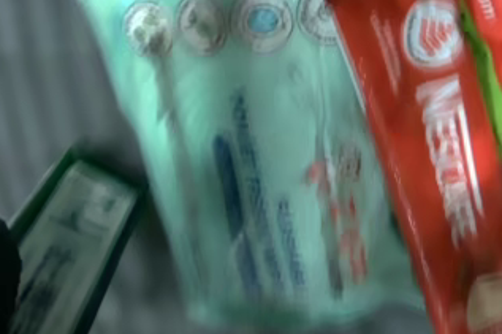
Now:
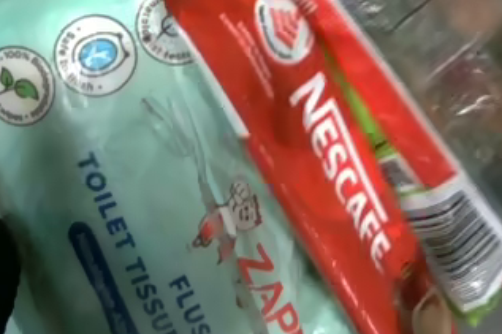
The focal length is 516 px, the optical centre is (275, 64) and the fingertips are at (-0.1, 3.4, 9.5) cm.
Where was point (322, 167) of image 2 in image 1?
[429, 154]
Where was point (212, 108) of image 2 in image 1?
[344, 85]
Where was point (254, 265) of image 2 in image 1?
[342, 211]
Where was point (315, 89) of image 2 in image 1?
[445, 92]
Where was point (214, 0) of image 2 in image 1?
[370, 0]
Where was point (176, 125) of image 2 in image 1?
[309, 90]
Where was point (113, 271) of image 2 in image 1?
[237, 177]
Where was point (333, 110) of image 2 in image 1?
[459, 113]
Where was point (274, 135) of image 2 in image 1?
[386, 120]
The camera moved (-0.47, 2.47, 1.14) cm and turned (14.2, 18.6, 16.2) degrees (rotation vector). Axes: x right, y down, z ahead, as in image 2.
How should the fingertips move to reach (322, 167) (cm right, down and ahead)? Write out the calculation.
Same point in image 1: (429, 154)
Lens distortion: small
Corrected for the turn = (429, 154) rotated by (-14.2, -18.6, -16.2) degrees = (300, 260)
Shift in y = 260 - 167 = 93 px
Pixels from centre = 260 - 64 = 196 px
Depth = (focal length * move down - pixels from centre * move ahead) / shift = (516 * 2.47 - 196 * 1.14) / 93 = (1274.52 - 223.44) / 93 = 1051.08 / 93 = 11.3 cm
Right of the camera = (x - centre x) * depth / focal length = (322 - 275) * 11.3 / 516 = 1.0 cm
Down from the camera = (y - centre y) * depth / focal length = (167 - 64) * 11.3 / 516 = 2.3 cm
From the fingertips = (right, down, depth) - fingertips = (1.0, 2.3, 11.3) - (-0.1, 3.4, 9.5) = (1.1, -1.1, 1.8) cm
If I closed now, would that point be between the fingertips? no
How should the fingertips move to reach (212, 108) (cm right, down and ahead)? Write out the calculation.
Same point in image 1: (344, 85)
Lens distortion: small
Corrected for the turn = (344, 85) rotated by (-14.2, -18.6, -16.2) degrees = (198, 220)
Shift in y = 220 - 108 = 112 px
Pixels from centre = 220 - 64 = 156 px
Depth = (focal length * move down - pixels from centre * move ahead) / shift = (516 * 2.47 - 156 * 1.14) / 112 = (1274.52 - 177.84) / 112 = 1096.68 / 112 = 9.8 cm
Right of the camera = (x - centre x) * depth / focal length = (212 - 275) * 9.8 / 516 = -1.2 cm
Down from the camera = (y - centre y) * depth / focal length = (108 - 64) * 9.8 / 516 = 0.8 cm
From the fingertips = (right, down, depth) - fingertips = (-1.2, 0.8, 9.8) - (-0.1, 3.4, 9.5) = (-1.1, -2.6, 0.3) cm
If I closed now, would that point be between the fingertips? no
